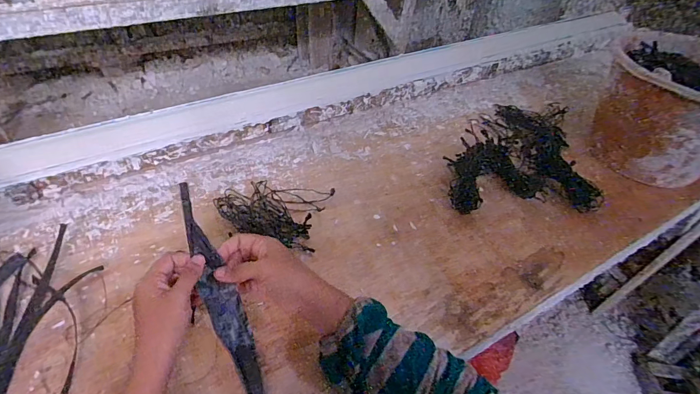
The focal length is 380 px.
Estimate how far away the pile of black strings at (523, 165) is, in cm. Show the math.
Edges: (448, 192), (603, 193)
True span: about 28.7 cm
Apparent span = sqrt((603 - 448)^2 + (193 - 192)^2) = 155 px
Distance from the camera = focal length * true span / apparent span = 380 * 28.7 / 155 = 70.4 cm
